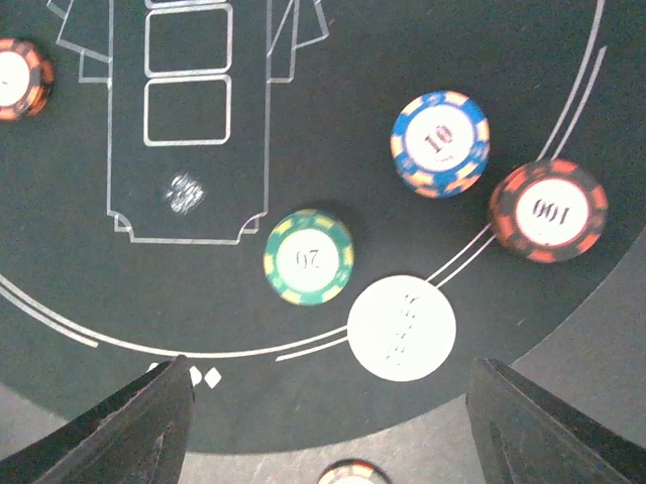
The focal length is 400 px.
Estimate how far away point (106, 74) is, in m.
0.206
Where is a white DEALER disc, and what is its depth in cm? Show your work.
Location: (400, 320)
Edges: (347, 328), (455, 328)
Size in pixels = 455 − 347 = 108 px
True size ≈ 4.8 cm
Distance = focal length × true size ÷ size in pixels = 400 × 4.8 ÷ 108 = 17.8 cm
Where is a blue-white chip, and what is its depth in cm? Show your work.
Location: (440, 131)
Edges: (440, 91), (440, 197)
Size in pixels = 197 − 91 = 106 px
True size ≈ 4.5 cm
Distance = focal length × true size ÷ size in pixels = 400 × 4.5 ÷ 106 = 17.0 cm
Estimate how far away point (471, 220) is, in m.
0.177
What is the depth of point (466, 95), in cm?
17.7
